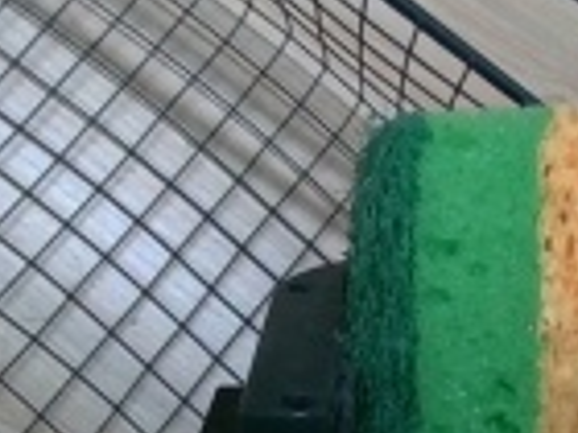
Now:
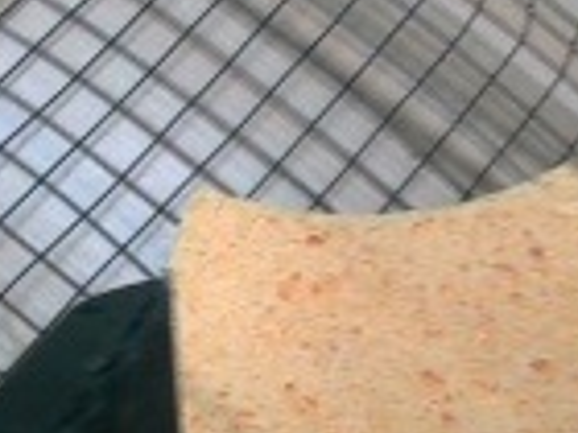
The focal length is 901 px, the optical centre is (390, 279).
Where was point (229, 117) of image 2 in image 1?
[16, 112]
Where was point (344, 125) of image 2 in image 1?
[126, 116]
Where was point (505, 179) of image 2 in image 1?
[276, 163]
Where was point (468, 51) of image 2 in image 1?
[243, 44]
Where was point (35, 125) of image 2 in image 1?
out of view
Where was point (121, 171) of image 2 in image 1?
out of view
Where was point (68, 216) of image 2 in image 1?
out of view
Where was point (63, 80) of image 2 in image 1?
out of view
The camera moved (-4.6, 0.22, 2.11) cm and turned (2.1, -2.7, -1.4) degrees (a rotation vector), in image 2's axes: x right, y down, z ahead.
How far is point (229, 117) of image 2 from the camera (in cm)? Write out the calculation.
Same point in image 1: (16, 112)
Lens distortion: small
Without the rotation = (16, 112) rotated by (-2.1, 2.7, 1.4) degrees = (71, 140)
Shift in x = 71 - 229 = -158 px
Pixels from centre = 71 - 390 = -319 px
Depth = (focal length × move right - pixels from centre × move ahead) / shift = (901 × (-4.6) - (-319) × 2.11) / (-158) = (-4144.6 - (-673.09)) / (-158) = -3471.51 / (-158) = 22.0 cm
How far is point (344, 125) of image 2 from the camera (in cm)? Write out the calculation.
Same point in image 1: (126, 116)
Lens distortion: small
Without the rotation = (126, 116) rotated by (-2.1, 2.7, 1.4) degrees = (177, 146)
Shift in x = 177 - 344 = -167 px
Pixels from centre = 177 - 390 = -213 px
Depth = (focal length × move right - pixels from centre × move ahead) / shift = (901 × (-4.6) - (-213) × 2.11) / (-167) = (-4144.6 - (-449.43)) / (-167) = -3695.17 / (-167) = 22.1 cm
